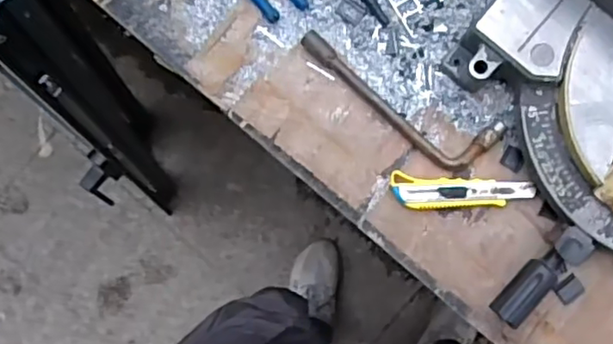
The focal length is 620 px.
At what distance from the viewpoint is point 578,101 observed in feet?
2.090

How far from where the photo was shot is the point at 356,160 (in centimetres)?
73.3

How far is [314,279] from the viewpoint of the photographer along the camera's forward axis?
1.348m

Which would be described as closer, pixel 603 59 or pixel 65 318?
pixel 603 59

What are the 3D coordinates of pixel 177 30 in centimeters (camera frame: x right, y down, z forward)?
(-15.1, -17.0, 76.7)

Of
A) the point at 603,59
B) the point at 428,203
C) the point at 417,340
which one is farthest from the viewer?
the point at 417,340

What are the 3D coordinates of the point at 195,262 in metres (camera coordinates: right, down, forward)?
(-0.251, 0.212, 1.456)

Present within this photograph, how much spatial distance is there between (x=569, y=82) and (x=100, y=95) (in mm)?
785

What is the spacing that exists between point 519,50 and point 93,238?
1.130 metres

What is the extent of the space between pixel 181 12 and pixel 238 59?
0.091m

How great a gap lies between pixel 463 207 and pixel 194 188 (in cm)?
87.6

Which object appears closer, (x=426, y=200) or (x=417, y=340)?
(x=426, y=200)

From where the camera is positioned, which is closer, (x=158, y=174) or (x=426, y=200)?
(x=426, y=200)

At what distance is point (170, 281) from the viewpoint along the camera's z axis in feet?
4.729

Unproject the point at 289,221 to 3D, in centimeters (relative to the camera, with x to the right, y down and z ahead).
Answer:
(-3.4, 11.7, 145.6)

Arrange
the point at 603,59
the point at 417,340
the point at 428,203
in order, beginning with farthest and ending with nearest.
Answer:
1. the point at 417,340
2. the point at 428,203
3. the point at 603,59

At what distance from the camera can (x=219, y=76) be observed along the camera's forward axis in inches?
29.71

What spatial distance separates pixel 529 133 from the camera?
0.665 metres

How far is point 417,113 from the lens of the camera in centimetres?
73.4

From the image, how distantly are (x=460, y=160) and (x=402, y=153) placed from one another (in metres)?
0.069

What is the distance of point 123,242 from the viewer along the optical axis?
1.468m

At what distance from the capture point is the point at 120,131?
1205 millimetres

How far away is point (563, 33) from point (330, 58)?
26.5cm
